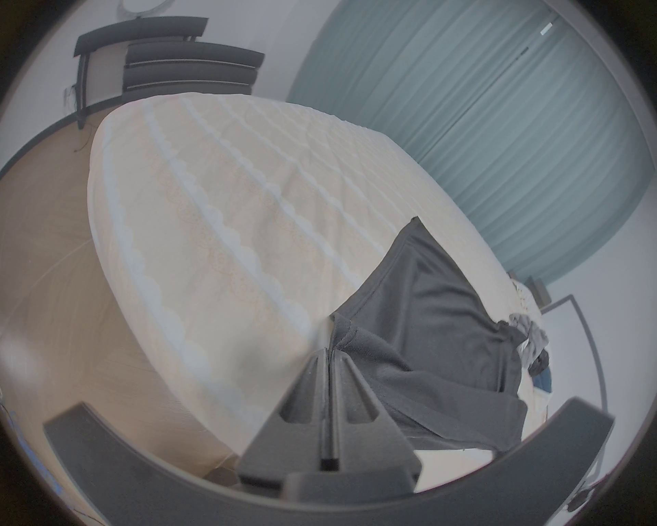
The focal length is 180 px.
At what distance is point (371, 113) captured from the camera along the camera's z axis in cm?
133.1

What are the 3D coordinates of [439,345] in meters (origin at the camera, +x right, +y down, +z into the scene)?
(0.145, 0.107, 0.196)

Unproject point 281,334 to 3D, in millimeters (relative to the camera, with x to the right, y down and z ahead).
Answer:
(-34, 53, 125)

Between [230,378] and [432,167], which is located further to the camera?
[432,167]

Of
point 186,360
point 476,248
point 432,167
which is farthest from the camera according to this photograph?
point 432,167

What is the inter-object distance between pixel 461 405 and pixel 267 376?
0.236m

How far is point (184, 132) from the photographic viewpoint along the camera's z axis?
0.172 m

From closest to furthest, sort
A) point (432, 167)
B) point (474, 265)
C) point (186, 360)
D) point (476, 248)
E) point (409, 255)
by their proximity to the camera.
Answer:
1. point (186, 360)
2. point (409, 255)
3. point (474, 265)
4. point (476, 248)
5. point (432, 167)

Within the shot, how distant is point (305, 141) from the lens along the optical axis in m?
0.318

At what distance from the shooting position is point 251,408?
90mm

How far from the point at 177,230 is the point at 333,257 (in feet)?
0.492

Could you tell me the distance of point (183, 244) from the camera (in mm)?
117

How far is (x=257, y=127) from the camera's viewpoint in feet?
0.864

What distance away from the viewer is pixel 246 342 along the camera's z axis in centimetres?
11.0

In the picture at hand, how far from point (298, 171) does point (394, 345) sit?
0.831 ft

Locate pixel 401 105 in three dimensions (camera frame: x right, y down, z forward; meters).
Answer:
(0.633, -1.355, 1.144)

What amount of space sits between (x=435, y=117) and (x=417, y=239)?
1.536 meters

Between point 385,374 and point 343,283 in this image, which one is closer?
point 385,374

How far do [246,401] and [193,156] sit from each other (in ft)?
0.829

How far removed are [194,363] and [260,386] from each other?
4.7 cm

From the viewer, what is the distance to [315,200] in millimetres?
225

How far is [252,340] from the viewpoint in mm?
113

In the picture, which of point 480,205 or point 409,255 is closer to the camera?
point 409,255
